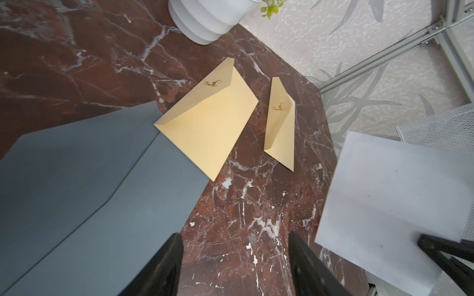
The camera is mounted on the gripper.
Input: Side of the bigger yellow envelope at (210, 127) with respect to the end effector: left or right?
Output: Left, as far as I can tell.
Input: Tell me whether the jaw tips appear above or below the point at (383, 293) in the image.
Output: In the image, the jaw tips are above the point at (383, 293).
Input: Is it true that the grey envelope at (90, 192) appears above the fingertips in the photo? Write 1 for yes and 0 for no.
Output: 1.
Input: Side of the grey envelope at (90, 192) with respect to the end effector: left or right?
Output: Left, as far as I can tell.
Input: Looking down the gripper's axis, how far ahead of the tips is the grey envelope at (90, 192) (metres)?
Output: Something like 0.058 metres.
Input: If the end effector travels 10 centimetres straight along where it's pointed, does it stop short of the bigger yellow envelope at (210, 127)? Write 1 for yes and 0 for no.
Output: 1
